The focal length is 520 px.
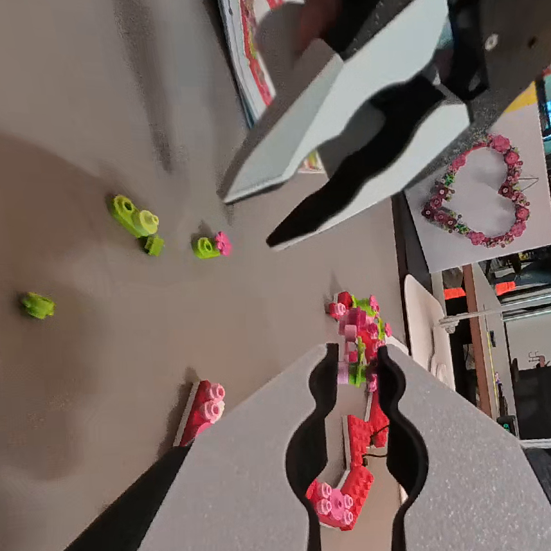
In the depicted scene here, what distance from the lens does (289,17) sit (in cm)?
22.2

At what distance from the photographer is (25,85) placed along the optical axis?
0.596ft

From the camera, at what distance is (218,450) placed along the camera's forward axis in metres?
0.093

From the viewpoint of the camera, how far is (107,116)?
207mm

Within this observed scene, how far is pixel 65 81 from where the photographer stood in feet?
0.642

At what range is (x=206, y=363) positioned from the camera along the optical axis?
0.695ft

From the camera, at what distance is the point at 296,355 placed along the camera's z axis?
27.7 cm
